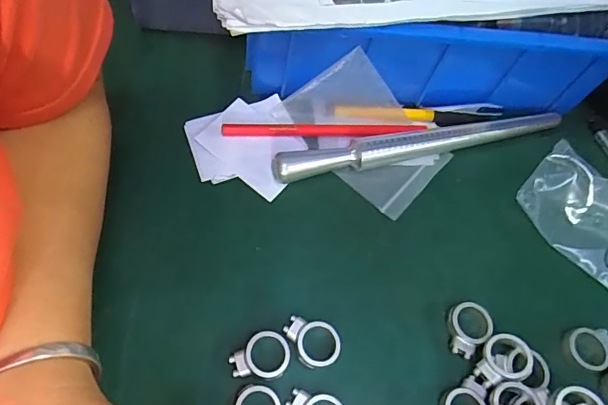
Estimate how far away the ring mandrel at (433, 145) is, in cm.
34.9
